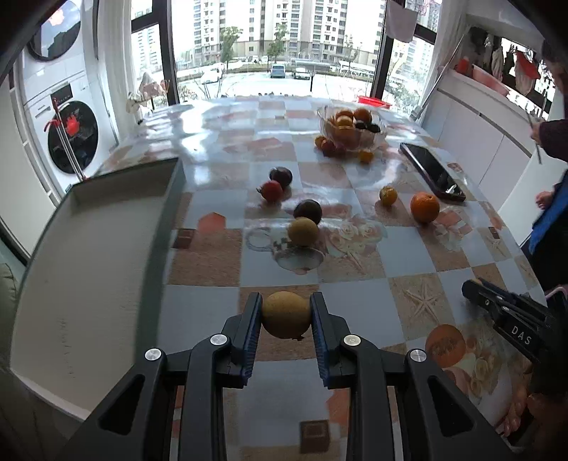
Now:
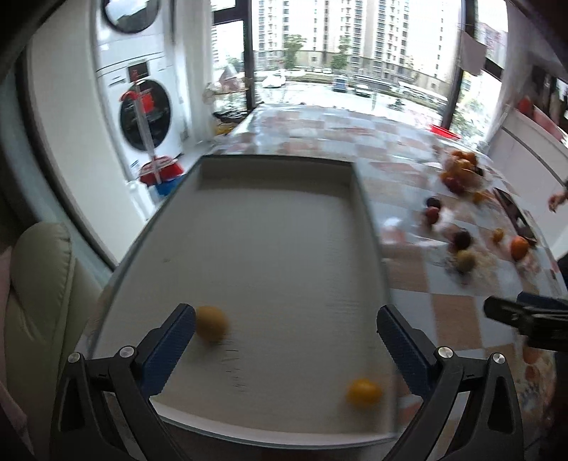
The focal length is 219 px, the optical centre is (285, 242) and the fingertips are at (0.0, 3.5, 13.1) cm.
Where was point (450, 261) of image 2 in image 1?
[286, 242]
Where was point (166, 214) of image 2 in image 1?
[44, 246]
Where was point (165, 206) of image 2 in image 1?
[42, 239]
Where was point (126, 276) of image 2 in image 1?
[19, 303]
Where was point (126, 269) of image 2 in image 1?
[19, 296]
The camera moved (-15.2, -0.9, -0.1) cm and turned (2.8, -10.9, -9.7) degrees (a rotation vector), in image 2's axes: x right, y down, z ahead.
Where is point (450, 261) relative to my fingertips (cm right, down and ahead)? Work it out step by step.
Same point in image 1: (286, 242)
Lens distortion: too large to triangulate
Depth ≈ 20.1 cm
Right of the camera ≈ 19.1 cm
Down from the camera ≈ 2.2 cm
Offset = (right, down, depth) - fingertips = (19.1, 2.2, 20.1) - (0.0, 3.5, 13.1) = (19.1, -1.3, 7.0) cm
Between the fingers? no
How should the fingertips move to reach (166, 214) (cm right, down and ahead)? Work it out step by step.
Same point in image 1: (44, 246)
Lens distortion: too large to triangulate
Depth ≈ 21.4 cm
Right of the camera ≈ -13.1 cm
Down from the camera ≈ -3.1 cm
Offset = (right, down, depth) - fingertips = (-13.1, -3.1, 21.4) - (0.0, 3.5, 13.1) = (-13.1, -6.6, 8.3) cm
Between the fingers? no
